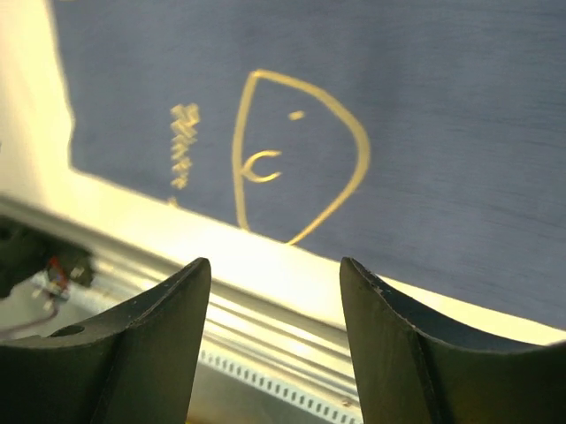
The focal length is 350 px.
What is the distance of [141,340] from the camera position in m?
0.075

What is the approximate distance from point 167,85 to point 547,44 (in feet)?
0.926

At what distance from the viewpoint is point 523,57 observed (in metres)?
0.207

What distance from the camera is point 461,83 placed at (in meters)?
0.224

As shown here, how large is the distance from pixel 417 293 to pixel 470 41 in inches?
7.88

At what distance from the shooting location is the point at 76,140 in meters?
0.387

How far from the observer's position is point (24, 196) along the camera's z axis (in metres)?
0.479

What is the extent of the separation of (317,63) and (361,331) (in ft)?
0.676

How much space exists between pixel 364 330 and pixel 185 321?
5.6cm

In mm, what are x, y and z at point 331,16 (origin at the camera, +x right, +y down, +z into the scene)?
(33, -137, 237)

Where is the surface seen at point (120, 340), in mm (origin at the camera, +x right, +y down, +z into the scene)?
(-31, 24, 66)

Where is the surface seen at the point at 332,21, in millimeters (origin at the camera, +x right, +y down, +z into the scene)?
(34, -134, 239)

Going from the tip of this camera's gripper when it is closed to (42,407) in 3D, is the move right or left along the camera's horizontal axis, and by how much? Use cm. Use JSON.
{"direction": "left", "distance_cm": 3.1}

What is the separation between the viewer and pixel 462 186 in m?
0.252

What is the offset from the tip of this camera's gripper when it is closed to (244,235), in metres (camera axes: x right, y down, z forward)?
(-0.035, 0.001, 0.204)

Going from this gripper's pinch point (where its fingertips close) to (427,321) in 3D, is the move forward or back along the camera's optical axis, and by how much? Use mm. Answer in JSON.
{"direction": "back", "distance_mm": 67}

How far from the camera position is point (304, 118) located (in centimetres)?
27.6

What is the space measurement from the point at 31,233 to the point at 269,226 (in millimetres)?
379

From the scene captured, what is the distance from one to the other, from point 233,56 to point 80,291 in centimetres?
43.7

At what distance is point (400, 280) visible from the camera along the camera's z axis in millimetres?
304

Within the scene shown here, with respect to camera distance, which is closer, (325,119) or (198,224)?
(325,119)

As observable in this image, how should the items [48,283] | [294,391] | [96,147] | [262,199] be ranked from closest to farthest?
[262,199] < [96,147] < [294,391] < [48,283]

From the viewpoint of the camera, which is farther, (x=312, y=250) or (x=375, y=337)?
(x=312, y=250)

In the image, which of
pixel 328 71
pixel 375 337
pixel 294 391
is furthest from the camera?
pixel 294 391

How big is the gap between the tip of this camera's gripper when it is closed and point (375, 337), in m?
0.062

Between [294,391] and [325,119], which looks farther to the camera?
[294,391]

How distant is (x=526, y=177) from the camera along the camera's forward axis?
23.3 cm
